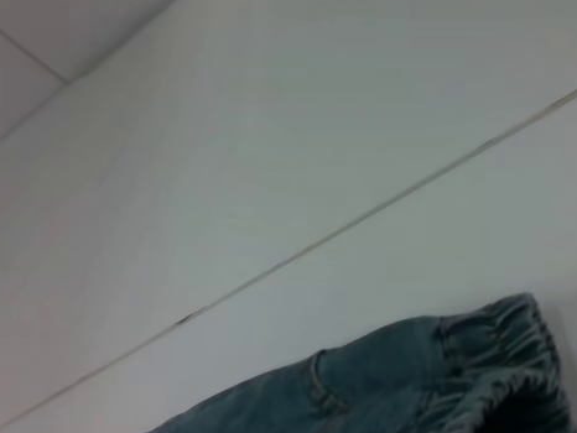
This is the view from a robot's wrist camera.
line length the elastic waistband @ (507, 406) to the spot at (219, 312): 28 centimeters
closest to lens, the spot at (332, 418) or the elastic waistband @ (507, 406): the elastic waistband @ (507, 406)
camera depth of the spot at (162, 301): 58 centimeters
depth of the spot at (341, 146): 53 centimeters
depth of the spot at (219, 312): 52 centimeters
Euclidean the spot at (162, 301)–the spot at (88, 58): 60 centimeters
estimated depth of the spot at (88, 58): 107 centimeters
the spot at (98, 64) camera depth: 108 centimeters
